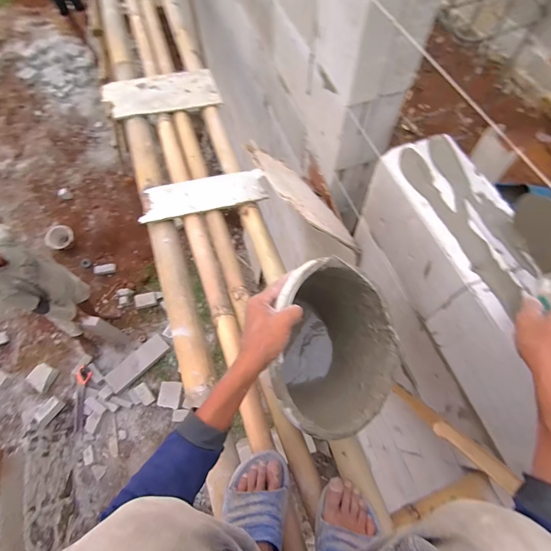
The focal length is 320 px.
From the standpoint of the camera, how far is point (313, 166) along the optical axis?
1.002m

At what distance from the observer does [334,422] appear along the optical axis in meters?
0.580

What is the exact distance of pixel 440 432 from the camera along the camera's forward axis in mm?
618

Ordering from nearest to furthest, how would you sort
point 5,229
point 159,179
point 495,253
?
point 495,253 < point 159,179 < point 5,229

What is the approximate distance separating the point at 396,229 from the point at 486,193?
0.548 feet

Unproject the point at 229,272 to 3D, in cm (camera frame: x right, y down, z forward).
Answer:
(-12.1, -0.7, 83.9)

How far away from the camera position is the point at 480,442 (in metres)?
0.609

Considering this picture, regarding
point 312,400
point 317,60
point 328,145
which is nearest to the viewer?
point 312,400

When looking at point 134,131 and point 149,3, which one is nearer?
point 134,131

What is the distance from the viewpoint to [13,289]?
211.6 cm

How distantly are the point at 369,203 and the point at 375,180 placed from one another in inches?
2.87

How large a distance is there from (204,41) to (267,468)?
2789 millimetres

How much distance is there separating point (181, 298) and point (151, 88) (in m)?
0.829

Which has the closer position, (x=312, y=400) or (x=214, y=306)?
(x=312, y=400)

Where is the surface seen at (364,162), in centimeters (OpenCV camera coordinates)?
(24.5, -31.0, 86.9)

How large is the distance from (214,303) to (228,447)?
326mm

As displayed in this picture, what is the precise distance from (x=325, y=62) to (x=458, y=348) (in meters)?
0.674

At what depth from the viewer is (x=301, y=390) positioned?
660 millimetres

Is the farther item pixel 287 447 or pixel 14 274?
pixel 14 274

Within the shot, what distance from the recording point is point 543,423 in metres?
0.337

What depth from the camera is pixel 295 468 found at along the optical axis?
25.18 inches

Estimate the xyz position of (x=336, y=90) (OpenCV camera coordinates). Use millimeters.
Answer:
(139, -423, 724)

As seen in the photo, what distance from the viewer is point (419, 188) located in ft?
1.909
